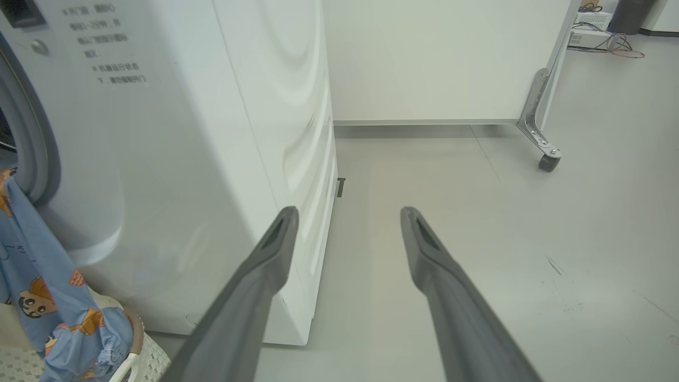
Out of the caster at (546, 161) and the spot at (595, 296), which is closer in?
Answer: the spot at (595, 296)
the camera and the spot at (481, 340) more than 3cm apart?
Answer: yes
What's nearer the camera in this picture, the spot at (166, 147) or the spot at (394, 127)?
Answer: the spot at (166, 147)
